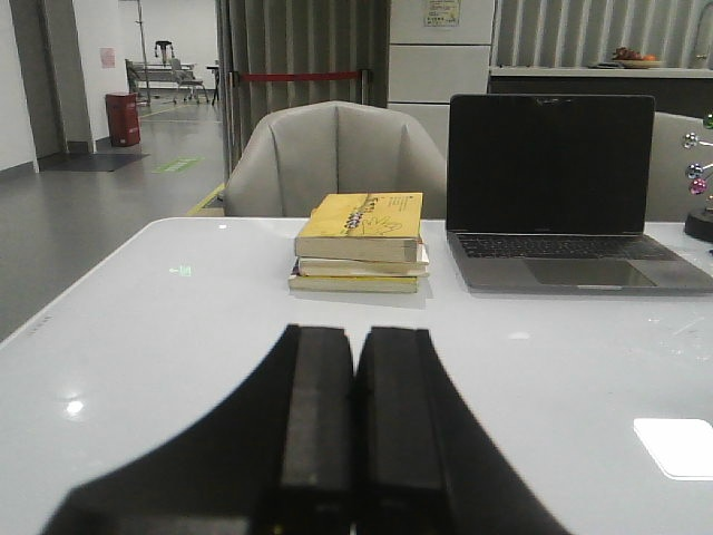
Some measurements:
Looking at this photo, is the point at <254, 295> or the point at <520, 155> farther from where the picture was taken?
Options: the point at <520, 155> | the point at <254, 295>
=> the point at <520, 155>
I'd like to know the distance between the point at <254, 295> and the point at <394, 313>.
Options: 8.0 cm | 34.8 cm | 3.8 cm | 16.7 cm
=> 16.7 cm
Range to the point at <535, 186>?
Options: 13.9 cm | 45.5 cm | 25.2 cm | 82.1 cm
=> 82.1 cm
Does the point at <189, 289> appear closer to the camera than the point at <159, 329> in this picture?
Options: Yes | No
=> No
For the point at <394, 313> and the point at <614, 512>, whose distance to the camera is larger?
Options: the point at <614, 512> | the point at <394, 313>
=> the point at <394, 313>
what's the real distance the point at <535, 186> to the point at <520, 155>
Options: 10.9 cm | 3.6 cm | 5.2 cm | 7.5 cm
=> 5.2 cm
